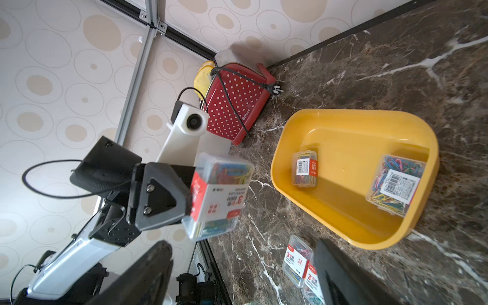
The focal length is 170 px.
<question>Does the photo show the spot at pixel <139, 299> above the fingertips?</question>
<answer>No.</answer>
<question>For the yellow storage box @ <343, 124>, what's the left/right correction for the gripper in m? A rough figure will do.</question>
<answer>Right: 0.18 meters.</answer>
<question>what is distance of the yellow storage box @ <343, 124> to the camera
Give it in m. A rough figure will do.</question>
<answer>0.31 meters.</answer>
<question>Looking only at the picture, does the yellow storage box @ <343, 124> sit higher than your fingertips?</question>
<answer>Yes.</answer>
